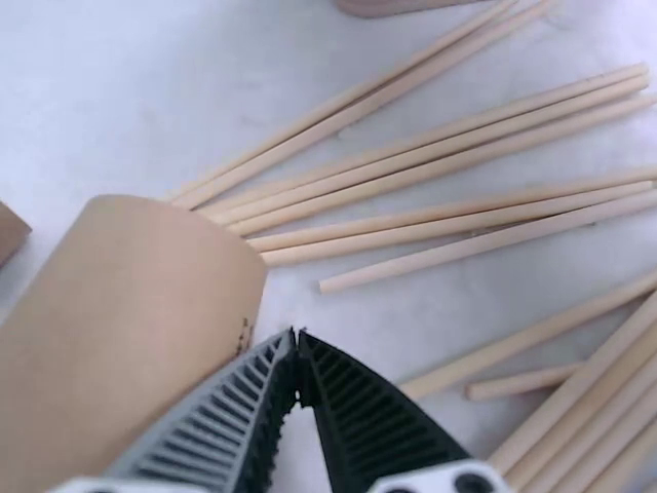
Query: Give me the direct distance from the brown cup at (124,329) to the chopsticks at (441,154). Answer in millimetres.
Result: Approximately 129 millimetres
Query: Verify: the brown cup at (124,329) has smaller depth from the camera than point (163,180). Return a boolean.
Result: True
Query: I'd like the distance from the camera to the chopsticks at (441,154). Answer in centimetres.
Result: Approximately 18 centimetres
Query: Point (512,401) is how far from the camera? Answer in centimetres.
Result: Approximately 15 centimetres
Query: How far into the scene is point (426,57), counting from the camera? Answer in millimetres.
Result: Approximately 200 millimetres
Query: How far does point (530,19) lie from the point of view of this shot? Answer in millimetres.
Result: Approximately 204 millimetres
